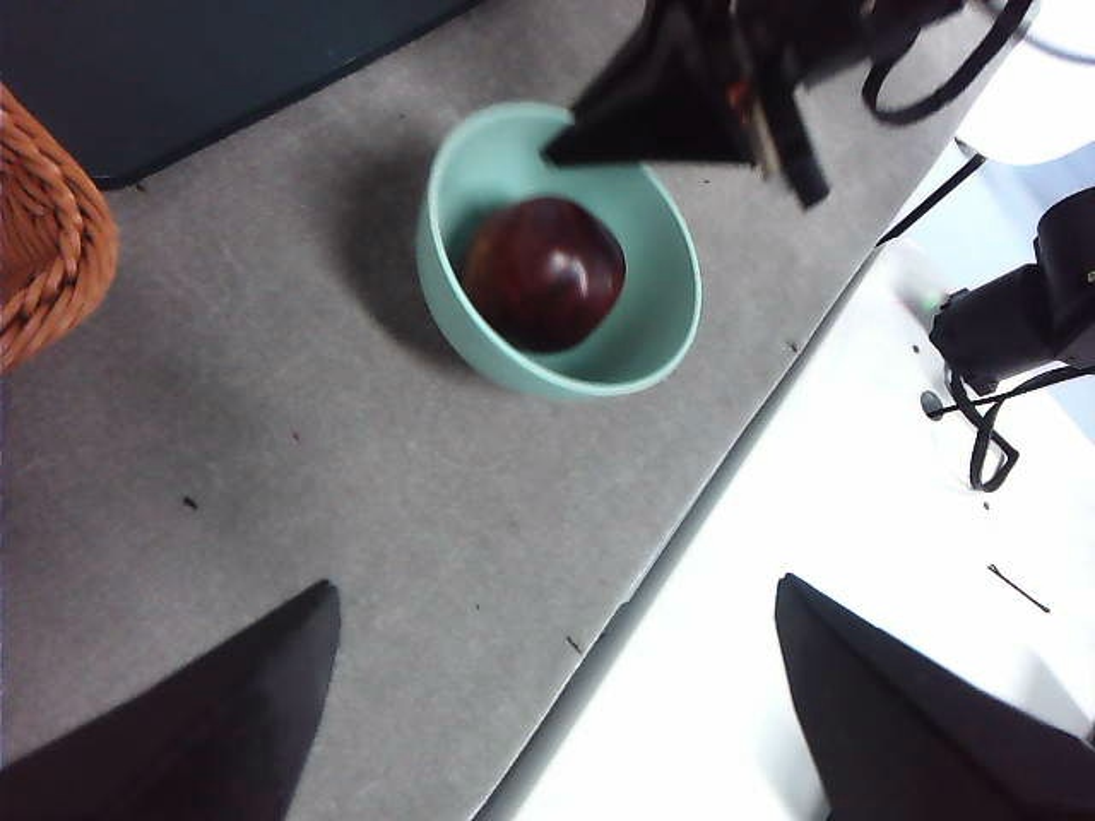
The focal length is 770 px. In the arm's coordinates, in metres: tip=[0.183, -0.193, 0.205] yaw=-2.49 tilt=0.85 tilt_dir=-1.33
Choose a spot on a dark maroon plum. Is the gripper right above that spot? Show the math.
Dark maroon plum: at (544, 269)
Going straight down, the gripper lands at: (346, 682)
Offset right in the image ≈ 0.048 m
Offset up in the image ≈ 0.147 m
Image right, in the arm's axes = (cos(yaw), sin(yaw)) = (cos(-2.49), sin(-2.49)) = (-0.795, -0.606)
Image up, in the arm's axes = (-sin(yaw), cos(yaw)) = (0.606, -0.795)
Move = offset right · image right + offset up · image up = 0.048 · (-0.795, -0.606) + 0.147 · (0.606, -0.795) = (0.051, -0.146) m
Target = tip + move = (0.183, -0.193) + (0.051, -0.146) = (0.234, -0.339) m
Length of the move = √(0.051² + (-0.146)²) = 0.155 m
Lined up (within 0.02 m)? 0.155 ≥ 0.02, so no
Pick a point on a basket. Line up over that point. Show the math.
Basket: at (59, 231)
Going straight down, the gripper lands at: (346, 682)
Offset right in the image ≈ -0.105 m
Offset up in the image ≈ 0.114 m
Image right, in the arm's axes = (cos(yaw), sin(yaw)) = (cos(-2.49), sin(-2.49)) = (-0.795, -0.606)
Image up, in the arm's axes = (-sin(yaw), cos(yaw)) = (0.606, -0.795)
Move = offset right · image right + offset up · image up = -0.105 · (-0.795, -0.606) + 0.114 · (0.606, -0.795) = (0.153, -0.027) m
Target = tip + move = (0.183, -0.193) + (0.153, -0.027) = (0.336, -0.220) m
Length of the move = √(0.153² + (-0.027)²) = 0.155 m
Already lined up (within 0.02 m)? 0.155 ≥ 0.02, so no
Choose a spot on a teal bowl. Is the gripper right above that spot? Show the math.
Teal bowl: at (488, 166)
Going straight down, the gripper lands at: (346, 682)
Offset right in the image ≈ 0.028 m
Offset up in the image ≈ 0.198 m
Image right, in the arm's axes = (cos(yaw), sin(yaw)) = (cos(-2.49), sin(-2.49)) = (-0.795, -0.606)
Image up, in the arm's axes = (-sin(yaw), cos(yaw)) = (0.606, -0.795)
Move = offset right · image right + offset up · image up = 0.028 · (-0.795, -0.606) + 0.198 · (0.606, -0.795) = (0.098, -0.174) m
Target = tip + move = (0.183, -0.193) + (0.098, -0.174) = (0.281, -0.367) m
Length of the move = √(0.098² + (-0.174)²) = 0.200 m
Lined up (within 0.02 m)? 0.200 ≥ 0.02, so no
